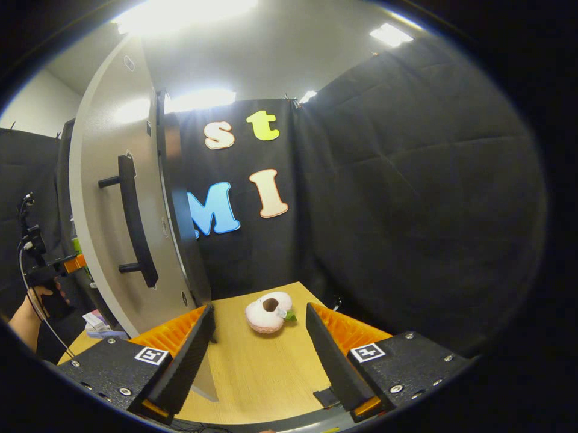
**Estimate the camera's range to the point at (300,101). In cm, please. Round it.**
Estimated at 119 cm.

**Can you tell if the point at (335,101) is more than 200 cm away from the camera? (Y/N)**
N

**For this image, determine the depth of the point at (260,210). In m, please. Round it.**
Depth: 1.05 m.

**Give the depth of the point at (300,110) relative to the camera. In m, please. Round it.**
1.13 m.

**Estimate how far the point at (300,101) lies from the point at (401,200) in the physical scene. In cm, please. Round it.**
They're about 108 cm apart.

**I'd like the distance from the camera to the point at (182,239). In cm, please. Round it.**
Roughly 42 cm from the viewpoint.

